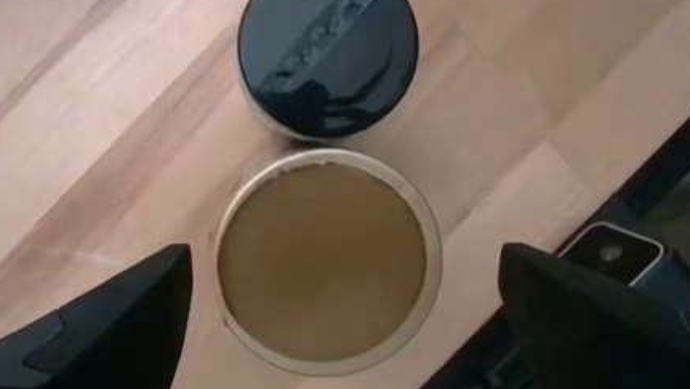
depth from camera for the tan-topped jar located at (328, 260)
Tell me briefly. The camera is separated from the tan-topped jar located at (328, 260) by 13.5cm.
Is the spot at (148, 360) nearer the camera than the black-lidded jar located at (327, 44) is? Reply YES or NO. YES.
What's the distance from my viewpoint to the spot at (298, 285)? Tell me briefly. Relative to the camera, the spot at (298, 285) sits at a depth of 13.4cm.
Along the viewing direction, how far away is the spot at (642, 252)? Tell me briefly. In this image, the depth of the spot at (642, 252) is roughly 22.3cm.
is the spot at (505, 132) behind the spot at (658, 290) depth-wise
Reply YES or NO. YES.
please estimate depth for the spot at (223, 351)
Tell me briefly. From the viewpoint of this photo, the spot at (223, 351) is 24.1cm away.
